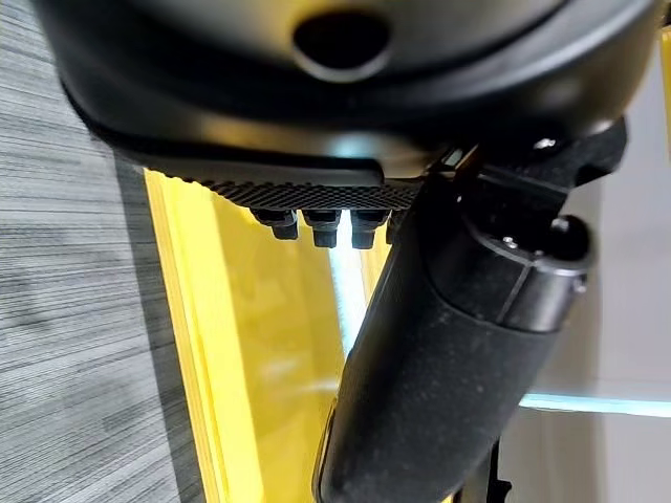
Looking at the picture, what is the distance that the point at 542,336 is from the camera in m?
0.065

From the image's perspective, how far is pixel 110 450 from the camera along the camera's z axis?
0.570m

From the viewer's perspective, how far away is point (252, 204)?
90mm

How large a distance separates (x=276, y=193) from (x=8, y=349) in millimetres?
651

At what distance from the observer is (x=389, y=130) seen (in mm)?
56

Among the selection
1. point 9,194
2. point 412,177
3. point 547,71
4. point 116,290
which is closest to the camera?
point 547,71

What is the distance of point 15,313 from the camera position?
0.479 metres

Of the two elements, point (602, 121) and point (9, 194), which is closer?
point (602, 121)

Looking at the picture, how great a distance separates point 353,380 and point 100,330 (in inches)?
26.34

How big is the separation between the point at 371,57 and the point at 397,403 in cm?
7.3

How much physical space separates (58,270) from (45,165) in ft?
0.589

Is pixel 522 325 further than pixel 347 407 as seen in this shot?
No

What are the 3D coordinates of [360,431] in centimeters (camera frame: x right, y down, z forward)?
(0.2, 4.3, 8.3)

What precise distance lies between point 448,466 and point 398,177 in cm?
7.1

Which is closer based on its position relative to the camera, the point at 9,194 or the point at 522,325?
the point at 522,325

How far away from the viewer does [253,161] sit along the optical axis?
0.061 m

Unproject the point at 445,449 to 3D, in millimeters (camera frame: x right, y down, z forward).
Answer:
(23, 45, 78)

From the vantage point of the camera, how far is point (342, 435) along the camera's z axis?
0.285 ft

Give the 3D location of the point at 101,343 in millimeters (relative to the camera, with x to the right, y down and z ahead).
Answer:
(-454, 140, 572)

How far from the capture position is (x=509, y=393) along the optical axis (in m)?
0.071

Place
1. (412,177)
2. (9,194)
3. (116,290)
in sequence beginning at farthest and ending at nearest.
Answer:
(116,290), (9,194), (412,177)

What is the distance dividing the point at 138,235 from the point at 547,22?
29.74 inches

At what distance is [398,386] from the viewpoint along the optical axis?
7.7cm
